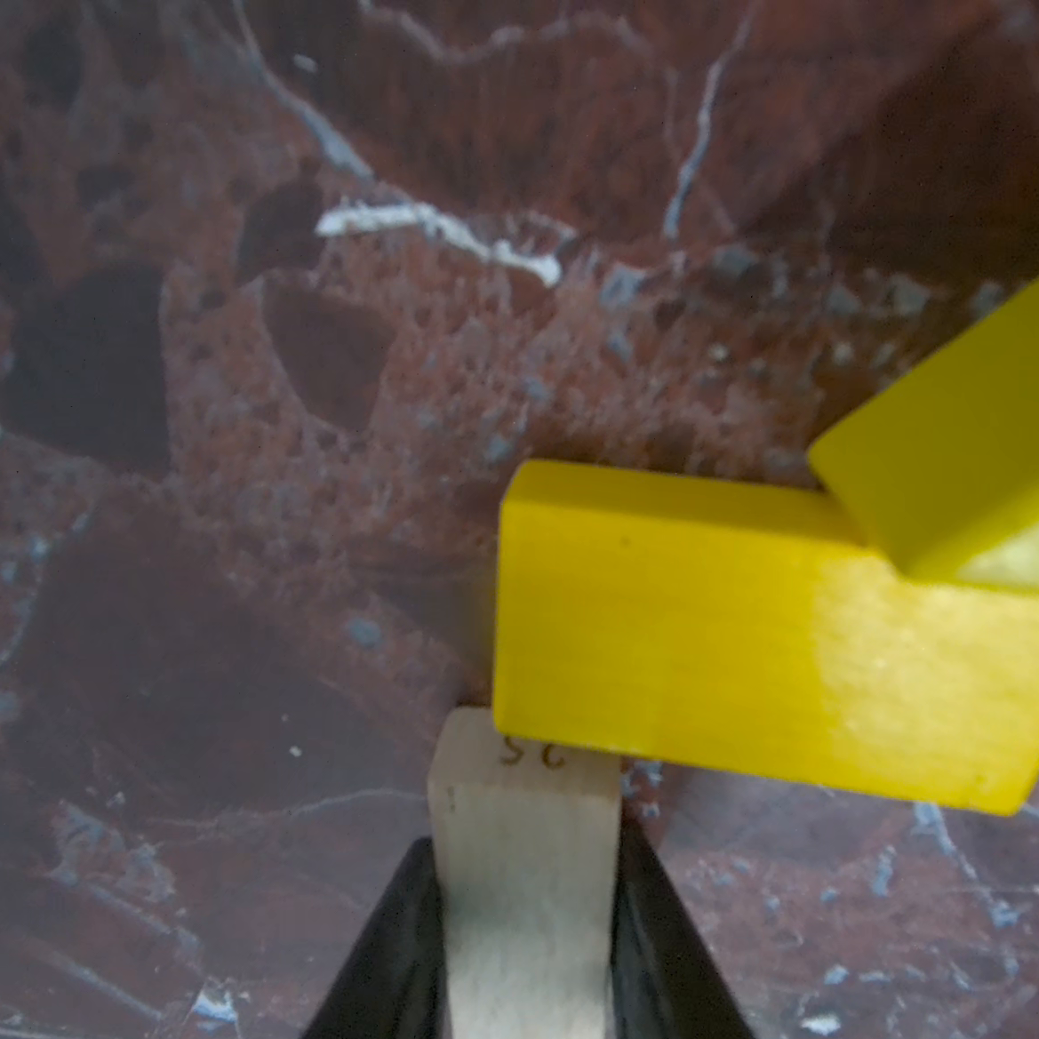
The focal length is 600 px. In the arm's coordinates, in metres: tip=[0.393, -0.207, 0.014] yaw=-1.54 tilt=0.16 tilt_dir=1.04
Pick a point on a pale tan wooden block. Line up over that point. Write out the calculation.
Pale tan wooden block: at (525, 923)
Going straight down, the gripper lands at: (533, 869)
Offset right in the picture ≈ 0.000 m
Offset up in the picture ≈ 0.002 m
Picture right, in the arm's axes = (cos(yaw), sin(yaw)) = (cos(-1.54), sin(-1.54)) = (0.031, -1.000)
Picture up, in the arm's axes = (-sin(yaw), cos(yaw)) = (1.000, 0.031)
Move = offset right × picture right + offset up × picture up = 0.000 × (0.031, -1.000) + 0.002 × (1.000, 0.031) = (0.002, 0.000) m
New position = tip + move = (0.393, -0.207) + (0.002, 0.000) = (0.395, -0.207) m
Length of the move = √(0.002² + 0.000²) = 0.002 m
Lined up to begin with (within 0.02 m)? 0.002 < 0.02, so yes
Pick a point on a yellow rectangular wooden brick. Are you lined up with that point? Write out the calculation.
Yellow rectangular wooden brick: at (771, 646)
Going straight down, the gripper lands at: (533, 869)
Offset right in the picture ≈ 0.026 m
Offset up in the picture ≈ 0.048 m
Picture right, in the arm's axes = (cos(yaw), sin(yaw)) = (cos(-1.54), sin(-1.54)) = (0.031, -1.000)
Picture up, in the arm's axes = (-sin(yaw), cos(yaw)) = (1.000, 0.031)
Move = offset right × picture right + offset up × picture up = 0.026 × (0.031, -1.000) + 0.048 × (1.000, 0.031) = (0.049, -0.025) m
New position = tip + move = (0.393, -0.207) + (0.049, -0.025) = (0.442, -0.232) m
Length of the move = √(0.049² + (-0.025)²) = 0.055 m
Lined up (within 0.02 m)? 0.055 ≥ 0.02, so no
